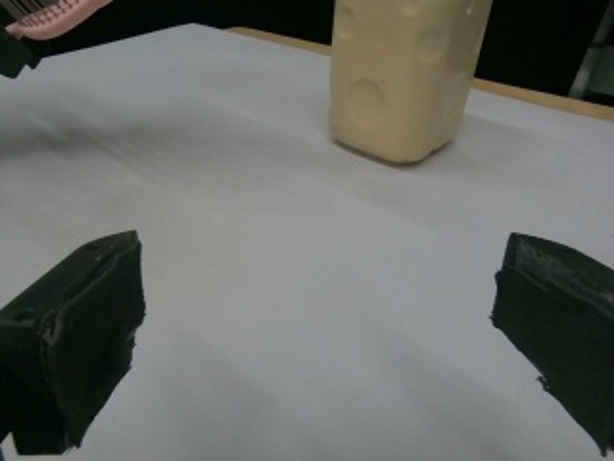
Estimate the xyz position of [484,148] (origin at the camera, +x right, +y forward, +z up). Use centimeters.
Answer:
(13.5, 33.0, 6.3)

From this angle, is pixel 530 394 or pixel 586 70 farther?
pixel 586 70

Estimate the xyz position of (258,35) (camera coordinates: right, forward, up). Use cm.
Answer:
(-8.0, 66.8, 31.5)

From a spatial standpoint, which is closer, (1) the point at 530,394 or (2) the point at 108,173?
(1) the point at 530,394

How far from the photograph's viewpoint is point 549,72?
151.2 cm

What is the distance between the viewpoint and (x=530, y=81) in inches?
59.98

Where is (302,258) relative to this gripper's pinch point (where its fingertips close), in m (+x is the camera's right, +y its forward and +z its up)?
(-0.003, 0.113, -0.009)

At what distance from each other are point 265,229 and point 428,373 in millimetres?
118

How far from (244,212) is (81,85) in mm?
304

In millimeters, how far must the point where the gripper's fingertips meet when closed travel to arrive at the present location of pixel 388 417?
83

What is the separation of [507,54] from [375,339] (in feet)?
5.401

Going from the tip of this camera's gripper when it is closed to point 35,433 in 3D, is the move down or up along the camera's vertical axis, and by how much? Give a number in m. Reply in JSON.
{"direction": "down", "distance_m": 0.025}

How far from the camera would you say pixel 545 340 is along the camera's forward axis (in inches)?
3.04

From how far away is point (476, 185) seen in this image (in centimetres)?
28.8

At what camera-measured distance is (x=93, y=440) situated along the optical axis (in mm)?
145

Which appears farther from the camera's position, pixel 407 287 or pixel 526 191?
pixel 526 191

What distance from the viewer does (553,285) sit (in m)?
0.075

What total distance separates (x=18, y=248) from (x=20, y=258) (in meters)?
0.010

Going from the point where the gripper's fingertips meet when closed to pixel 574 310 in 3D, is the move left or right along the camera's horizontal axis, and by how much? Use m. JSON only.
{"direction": "right", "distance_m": 0.043}

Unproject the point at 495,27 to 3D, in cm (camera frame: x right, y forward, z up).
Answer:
(67.2, 153.6, 72.4)

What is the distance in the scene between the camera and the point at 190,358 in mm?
174

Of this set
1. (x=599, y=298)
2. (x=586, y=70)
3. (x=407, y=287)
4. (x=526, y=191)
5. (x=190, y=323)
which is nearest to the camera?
(x=599, y=298)

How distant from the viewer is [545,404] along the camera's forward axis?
0.540 ft

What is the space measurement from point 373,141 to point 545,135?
0.514ft

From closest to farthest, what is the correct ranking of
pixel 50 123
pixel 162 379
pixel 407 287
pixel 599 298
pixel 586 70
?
pixel 599 298 → pixel 162 379 → pixel 407 287 → pixel 50 123 → pixel 586 70

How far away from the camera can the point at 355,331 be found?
0.189m
